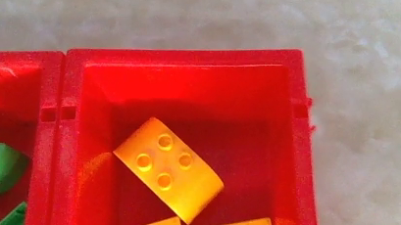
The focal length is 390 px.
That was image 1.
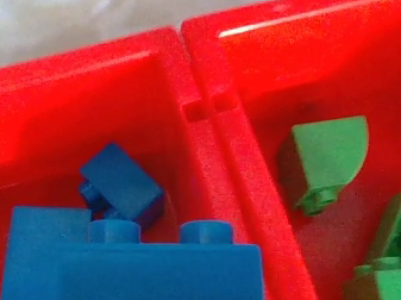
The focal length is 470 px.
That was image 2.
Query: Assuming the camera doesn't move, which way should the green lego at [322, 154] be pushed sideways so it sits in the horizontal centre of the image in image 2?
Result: left
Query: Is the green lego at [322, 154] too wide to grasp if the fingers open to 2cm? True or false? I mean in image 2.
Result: true
